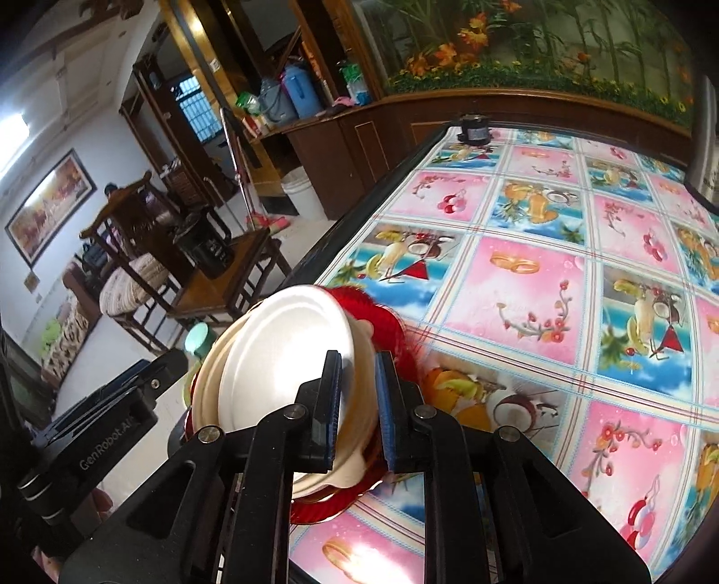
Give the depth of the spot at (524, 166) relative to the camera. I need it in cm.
35.4 cm.

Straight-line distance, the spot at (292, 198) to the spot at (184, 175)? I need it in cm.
My estimate is 232.8 cm.

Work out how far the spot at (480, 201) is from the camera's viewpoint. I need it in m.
Roughly 0.326 m.

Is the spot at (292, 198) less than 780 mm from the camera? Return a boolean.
False

